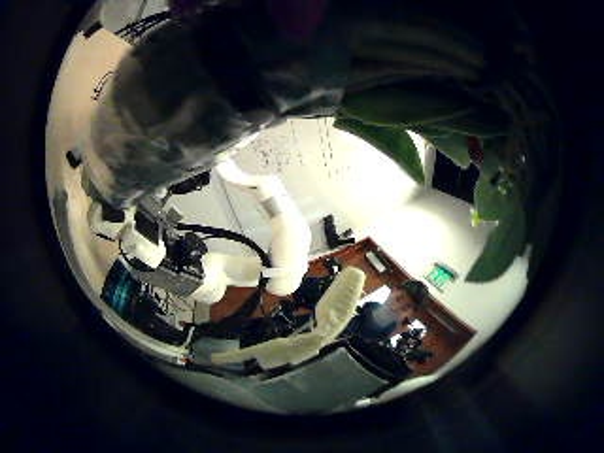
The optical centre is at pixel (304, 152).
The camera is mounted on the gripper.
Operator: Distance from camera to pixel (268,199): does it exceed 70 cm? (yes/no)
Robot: No.
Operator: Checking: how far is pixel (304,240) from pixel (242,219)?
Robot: About 109.9 cm.
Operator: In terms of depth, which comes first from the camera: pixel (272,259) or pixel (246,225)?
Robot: Pixel (272,259).
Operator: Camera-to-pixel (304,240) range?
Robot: About 27.0 cm.
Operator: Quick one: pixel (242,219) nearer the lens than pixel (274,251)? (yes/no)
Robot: No.
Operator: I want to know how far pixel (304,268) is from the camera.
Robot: About 25.2 cm.
